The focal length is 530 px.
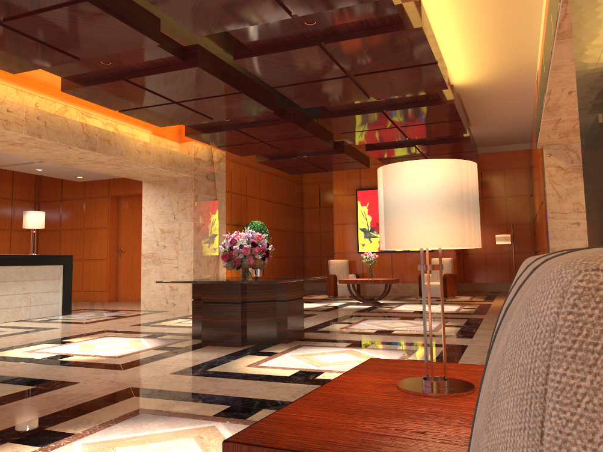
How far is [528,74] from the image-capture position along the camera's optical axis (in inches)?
368

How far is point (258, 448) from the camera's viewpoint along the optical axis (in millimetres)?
1250

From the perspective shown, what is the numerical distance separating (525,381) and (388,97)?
302 inches

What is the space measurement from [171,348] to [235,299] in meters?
0.90

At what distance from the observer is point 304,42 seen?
5.77m

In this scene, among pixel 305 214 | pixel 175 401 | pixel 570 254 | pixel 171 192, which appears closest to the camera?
pixel 570 254

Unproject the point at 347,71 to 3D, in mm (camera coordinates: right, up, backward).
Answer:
(572, 1938, -6600)

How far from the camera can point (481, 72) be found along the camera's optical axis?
9218 millimetres

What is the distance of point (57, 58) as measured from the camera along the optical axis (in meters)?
5.93

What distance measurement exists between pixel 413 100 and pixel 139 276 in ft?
28.0

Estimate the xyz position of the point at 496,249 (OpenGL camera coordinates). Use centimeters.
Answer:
(555, -67, -1523)

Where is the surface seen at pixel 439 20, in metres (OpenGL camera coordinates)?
(1.88, 2.80, -7.14)

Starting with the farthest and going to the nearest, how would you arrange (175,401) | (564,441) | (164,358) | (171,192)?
(171,192) → (164,358) → (175,401) → (564,441)

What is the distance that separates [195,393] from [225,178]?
8.70 meters

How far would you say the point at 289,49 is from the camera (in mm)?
5839

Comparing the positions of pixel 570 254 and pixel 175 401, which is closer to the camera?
pixel 570 254

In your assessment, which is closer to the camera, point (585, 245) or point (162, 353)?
point (162, 353)

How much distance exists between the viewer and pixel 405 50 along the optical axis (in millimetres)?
5901

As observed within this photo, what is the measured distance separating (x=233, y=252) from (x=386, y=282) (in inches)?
207

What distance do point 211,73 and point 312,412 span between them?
5717 millimetres

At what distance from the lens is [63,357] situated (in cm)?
557

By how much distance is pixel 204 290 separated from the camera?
6.27 metres

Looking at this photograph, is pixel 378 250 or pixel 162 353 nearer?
pixel 162 353
